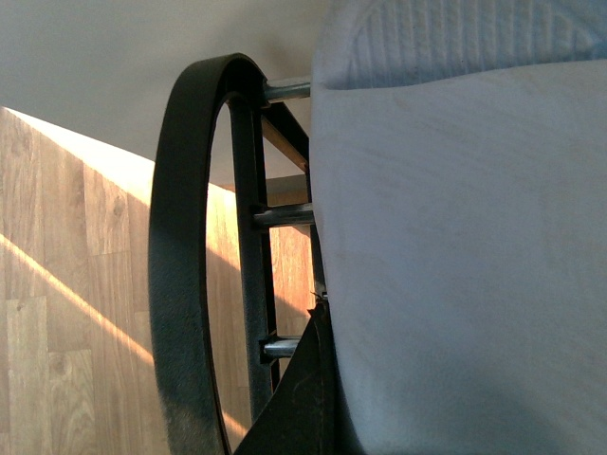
What is the depth value of pixel <472, 40>?
Answer:
0.073 m
If I'm looking through this camera, how far away is pixel <301, 383>?
Answer:
0.065 m
how far away is pixel <472, 40> from pixel <538, 126>
Answer:
0.022 m
How far from the camera would you say pixel <538, 126> is?
Answer:
0.066 m
What depth does the camera see pixel <62, 254> at?
Answer:
0.745 m
In this photo, does pixel <421, 114> lie less than 0.15 m from the point the shot was taken from?
Answer:
yes
Please report the distance between the lens and pixel <551, 286>.
Answer:
0.063 m
Please tell me the depth of pixel <376, 44> as seen from the camera.
Answer:
0.076 m
